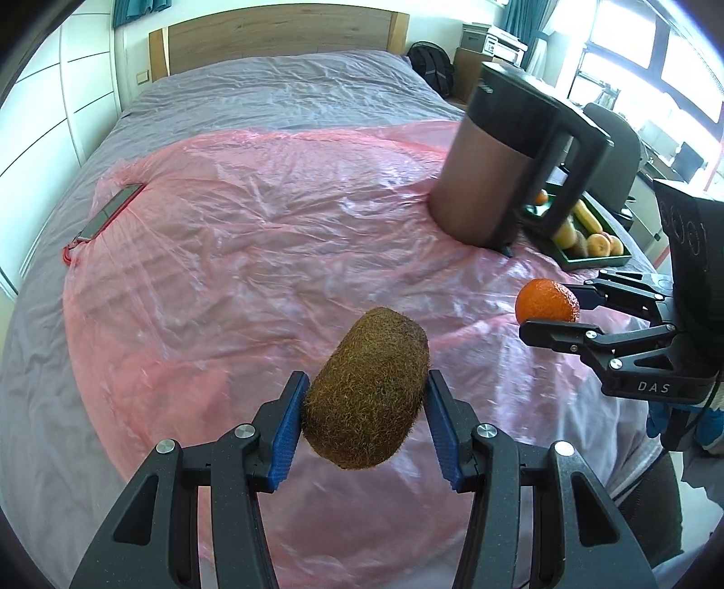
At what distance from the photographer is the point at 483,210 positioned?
0.31 meters

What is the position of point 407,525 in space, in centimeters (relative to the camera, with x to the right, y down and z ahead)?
(3.0, 15.0, 14.6)

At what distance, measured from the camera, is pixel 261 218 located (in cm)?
30.4

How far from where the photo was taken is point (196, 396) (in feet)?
0.59

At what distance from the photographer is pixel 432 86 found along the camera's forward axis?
132.1cm

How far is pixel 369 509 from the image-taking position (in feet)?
0.50

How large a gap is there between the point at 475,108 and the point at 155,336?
0.41 meters

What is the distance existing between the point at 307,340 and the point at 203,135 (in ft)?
1.45

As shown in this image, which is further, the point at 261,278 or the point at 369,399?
the point at 261,278

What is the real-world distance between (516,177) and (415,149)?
267mm

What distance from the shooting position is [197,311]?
0.763ft

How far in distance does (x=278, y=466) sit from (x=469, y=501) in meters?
0.16

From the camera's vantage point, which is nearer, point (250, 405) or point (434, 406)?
point (434, 406)

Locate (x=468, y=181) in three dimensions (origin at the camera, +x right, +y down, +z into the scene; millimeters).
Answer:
(128, -152, 300)

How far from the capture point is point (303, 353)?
21.7 cm

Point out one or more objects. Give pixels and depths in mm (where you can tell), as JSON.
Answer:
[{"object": "fuzzy brown kiwi", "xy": [367, 389], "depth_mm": 93}, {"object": "phone", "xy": [111, 210]}, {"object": "mandarin orange", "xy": [546, 301], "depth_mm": 147}, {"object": "wooden headboard", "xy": [280, 38]}, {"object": "grey bed", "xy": [280, 90], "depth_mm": 727}, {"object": "pink plastic sheet", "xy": [253, 235], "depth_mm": 288}]

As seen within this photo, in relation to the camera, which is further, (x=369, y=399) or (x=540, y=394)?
(x=540, y=394)

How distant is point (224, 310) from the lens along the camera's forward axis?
0.23 metres
